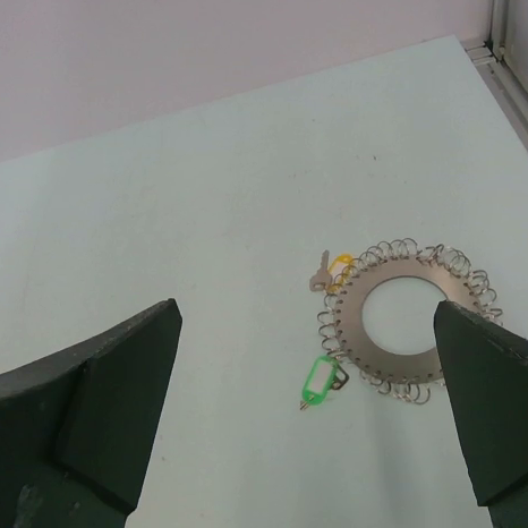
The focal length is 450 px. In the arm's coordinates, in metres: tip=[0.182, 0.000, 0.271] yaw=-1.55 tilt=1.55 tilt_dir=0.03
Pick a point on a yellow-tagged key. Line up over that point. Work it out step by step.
Yellow-tagged key: pixel (333, 270)
Where the gripper would land: (391, 475)
Offset right in the picture ≈ -0.038 m
Offset up in the picture ≈ 0.199 m
Picture right, in the arm's axes = (cos(yaw), sin(yaw)) = (cos(-1.55), sin(-1.55)) = (0.021, -1.000)
Picture up, in the arm's axes = (-sin(yaw), cos(yaw)) = (1.000, 0.021)
Move = offset right · picture right + offset up · picture up = -0.038 · (0.021, -1.000) + 0.199 · (1.000, 0.021) = (0.198, 0.042) m
Target = tip + move = (0.182, 0.000) + (0.198, 0.042) = (0.380, 0.042) m
Length of the move = √(0.198² + 0.042²) = 0.202 m
Lined up already (within 0.02 m)? 0.202 ≥ 0.02, so no
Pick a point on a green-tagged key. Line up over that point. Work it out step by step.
Green-tagged key: pixel (320, 382)
Where the gripper would land: (391, 475)
Offset right in the picture ≈ -0.055 m
Offset up in the picture ≈ 0.080 m
Picture right, in the arm's axes = (cos(yaw), sin(yaw)) = (cos(-1.55), sin(-1.55)) = (0.021, -1.000)
Picture up, in the arm's axes = (-sin(yaw), cos(yaw)) = (1.000, 0.021)
Move = offset right · picture right + offset up · picture up = -0.055 · (0.021, -1.000) + 0.080 · (1.000, 0.021) = (0.079, 0.057) m
Target = tip + move = (0.182, 0.000) + (0.079, 0.057) = (0.261, 0.057) m
Length of the move = √(0.079² + 0.057²) = 0.097 m
Lined up already (within 0.02 m)? 0.097 ≥ 0.02, so no
